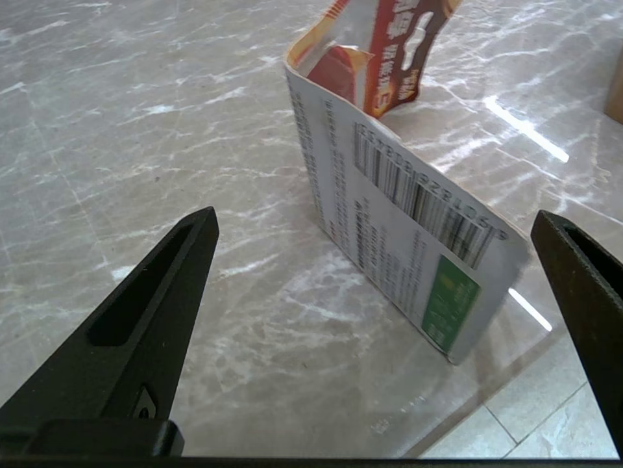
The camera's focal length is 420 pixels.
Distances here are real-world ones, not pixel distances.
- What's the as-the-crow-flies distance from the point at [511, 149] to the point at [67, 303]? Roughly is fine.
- 21 centimeters
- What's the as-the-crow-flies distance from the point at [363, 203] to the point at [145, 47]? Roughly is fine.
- 23 centimeters
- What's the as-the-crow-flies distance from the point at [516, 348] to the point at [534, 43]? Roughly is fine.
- 19 centimeters
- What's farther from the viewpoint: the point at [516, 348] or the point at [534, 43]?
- the point at [534, 43]
